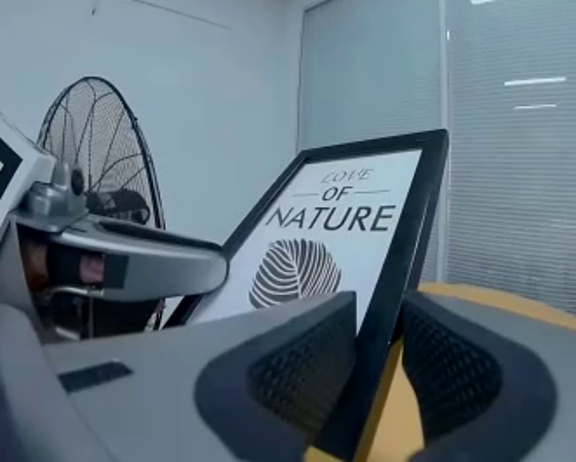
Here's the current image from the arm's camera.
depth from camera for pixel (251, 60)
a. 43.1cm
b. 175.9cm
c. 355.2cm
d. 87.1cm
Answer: b
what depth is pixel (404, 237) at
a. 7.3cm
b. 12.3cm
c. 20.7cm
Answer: b
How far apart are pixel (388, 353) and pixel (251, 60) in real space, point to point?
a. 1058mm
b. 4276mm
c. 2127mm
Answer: c
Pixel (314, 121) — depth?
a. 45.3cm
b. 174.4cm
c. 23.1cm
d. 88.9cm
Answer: b
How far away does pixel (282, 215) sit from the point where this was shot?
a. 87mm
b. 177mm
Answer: b
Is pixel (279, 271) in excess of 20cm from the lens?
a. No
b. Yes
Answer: a
